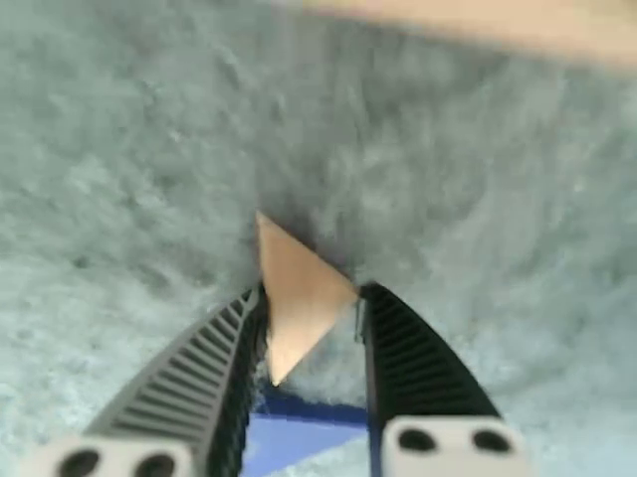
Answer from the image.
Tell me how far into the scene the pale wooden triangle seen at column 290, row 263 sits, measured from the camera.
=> 11.3 centimeters
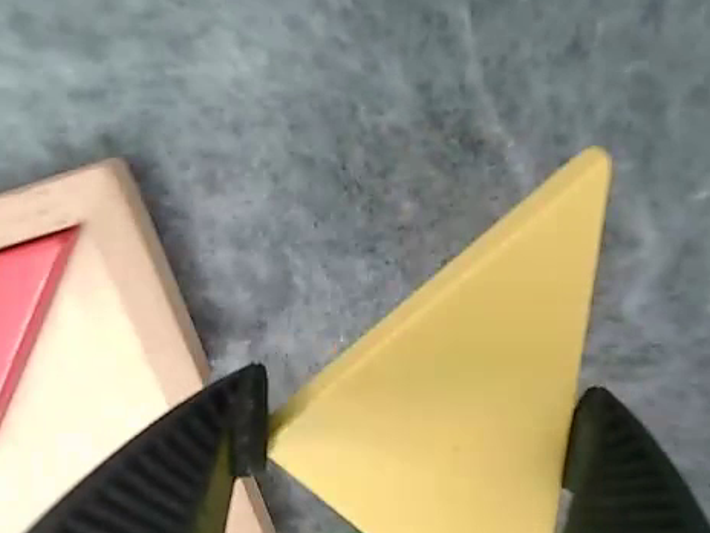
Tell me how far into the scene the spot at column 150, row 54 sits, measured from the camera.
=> 13.9 centimeters
